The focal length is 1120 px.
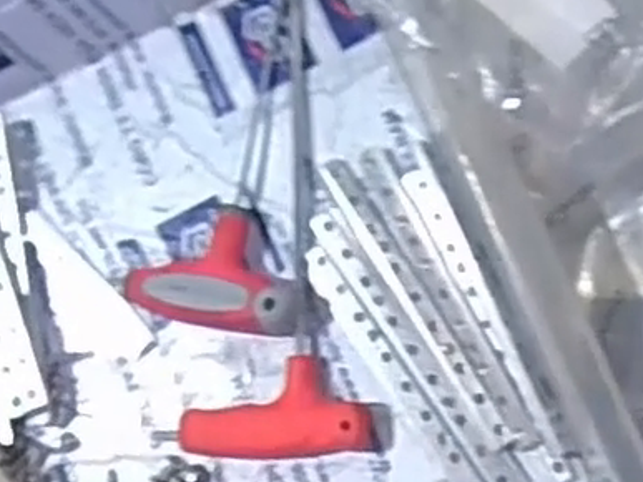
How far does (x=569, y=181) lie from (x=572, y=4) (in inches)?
2.63

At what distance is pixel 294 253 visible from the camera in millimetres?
452

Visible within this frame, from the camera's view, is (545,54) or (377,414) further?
(377,414)

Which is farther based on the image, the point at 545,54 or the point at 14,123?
the point at 14,123

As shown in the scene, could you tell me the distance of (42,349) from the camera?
470 mm

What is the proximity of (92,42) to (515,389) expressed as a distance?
225 millimetres

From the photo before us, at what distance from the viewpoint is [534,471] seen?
1.387ft

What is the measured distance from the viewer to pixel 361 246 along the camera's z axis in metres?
0.44

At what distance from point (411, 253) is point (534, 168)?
6.0 centimetres

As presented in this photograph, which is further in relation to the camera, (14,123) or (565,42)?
(14,123)

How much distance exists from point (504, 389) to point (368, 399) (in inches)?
2.17

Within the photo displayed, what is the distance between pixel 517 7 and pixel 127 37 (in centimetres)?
17.7

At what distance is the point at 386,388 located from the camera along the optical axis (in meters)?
0.44

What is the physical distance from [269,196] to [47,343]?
0.11 metres

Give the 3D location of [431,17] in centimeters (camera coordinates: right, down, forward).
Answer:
(3.7, -7.4, 37.1)

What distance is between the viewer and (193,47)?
0.47 m

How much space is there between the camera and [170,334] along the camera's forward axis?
467mm

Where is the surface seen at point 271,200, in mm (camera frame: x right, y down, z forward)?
(-20, -17, 459)

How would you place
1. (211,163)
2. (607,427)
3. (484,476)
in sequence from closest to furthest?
(607,427)
(484,476)
(211,163)

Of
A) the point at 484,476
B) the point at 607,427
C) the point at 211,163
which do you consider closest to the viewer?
the point at 607,427

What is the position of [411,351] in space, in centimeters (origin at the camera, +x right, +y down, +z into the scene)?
(3.5, 4.3, 43.5)

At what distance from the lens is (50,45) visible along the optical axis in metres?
0.47

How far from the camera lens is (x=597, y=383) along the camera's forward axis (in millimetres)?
361
